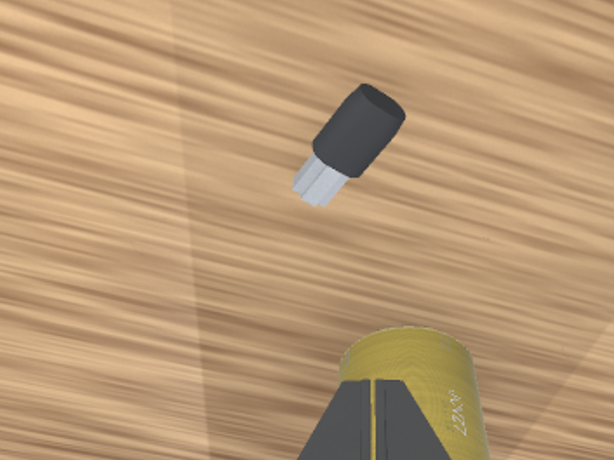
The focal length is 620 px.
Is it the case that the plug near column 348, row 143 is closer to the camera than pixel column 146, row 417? yes
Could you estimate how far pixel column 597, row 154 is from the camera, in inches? about 7.1 inches
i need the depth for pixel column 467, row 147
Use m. about 0.183 metres
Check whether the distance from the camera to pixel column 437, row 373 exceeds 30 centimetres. no
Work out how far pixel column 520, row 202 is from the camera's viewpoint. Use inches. about 7.7 inches
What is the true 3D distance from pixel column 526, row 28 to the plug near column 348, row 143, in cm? about 5.7 centimetres
